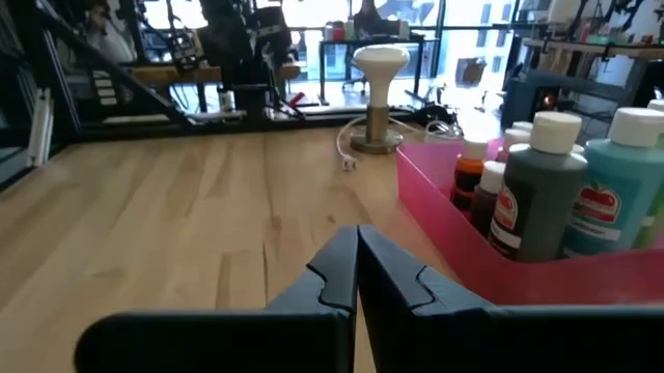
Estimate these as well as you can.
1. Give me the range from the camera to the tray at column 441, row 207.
33.2 centimetres
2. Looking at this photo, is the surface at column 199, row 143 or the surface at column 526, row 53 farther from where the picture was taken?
the surface at column 526, row 53
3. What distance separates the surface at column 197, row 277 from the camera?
32.3 centimetres
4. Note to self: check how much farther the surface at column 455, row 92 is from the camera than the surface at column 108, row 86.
284.0 centimetres
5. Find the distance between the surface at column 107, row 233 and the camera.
38.6 centimetres
